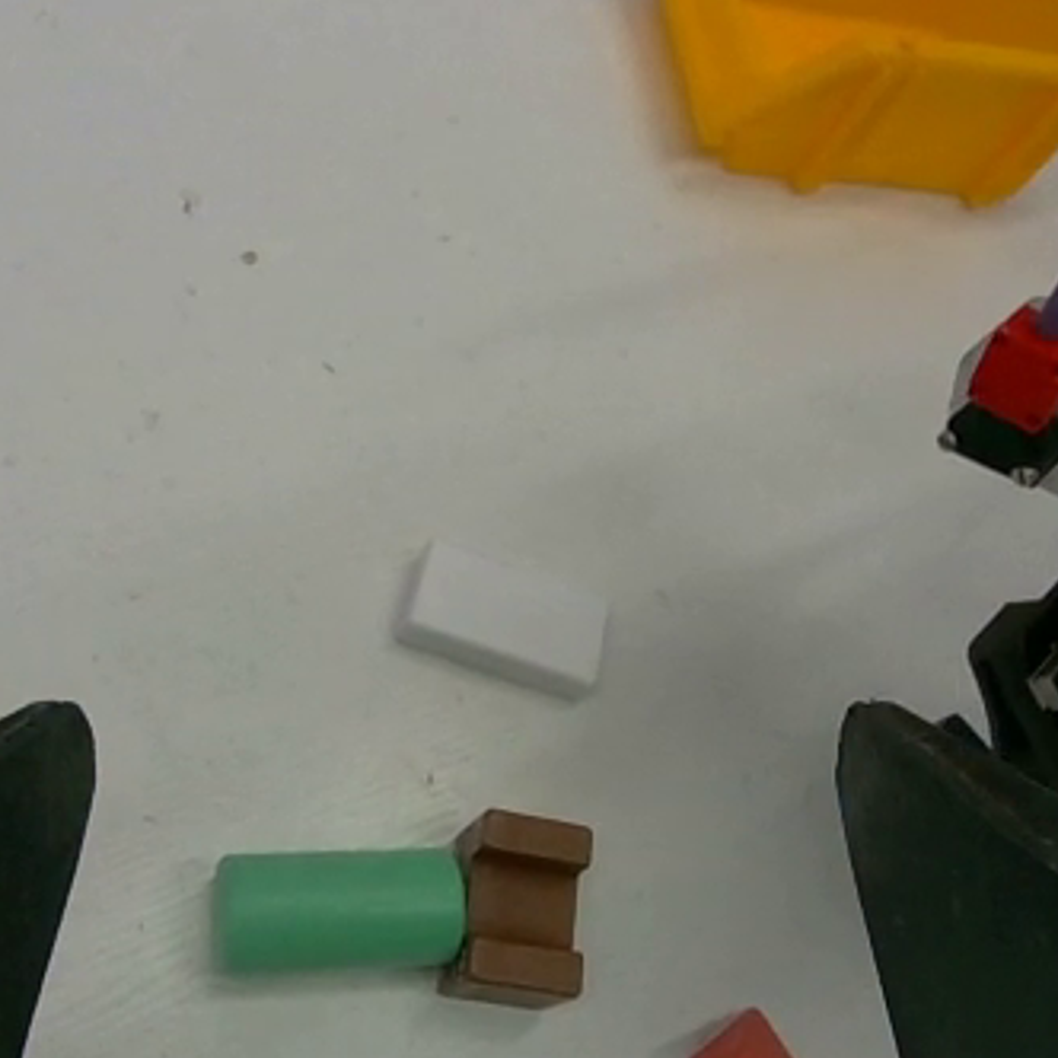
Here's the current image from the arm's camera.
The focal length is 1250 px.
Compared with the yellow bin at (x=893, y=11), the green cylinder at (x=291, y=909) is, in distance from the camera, closer.
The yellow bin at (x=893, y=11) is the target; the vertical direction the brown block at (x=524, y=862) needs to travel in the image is up.
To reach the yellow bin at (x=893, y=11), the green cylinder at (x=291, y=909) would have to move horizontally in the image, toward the right.
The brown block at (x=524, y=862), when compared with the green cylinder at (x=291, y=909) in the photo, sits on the right.
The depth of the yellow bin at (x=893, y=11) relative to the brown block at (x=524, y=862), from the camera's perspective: farther.
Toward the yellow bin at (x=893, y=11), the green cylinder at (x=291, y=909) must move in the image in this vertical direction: up.
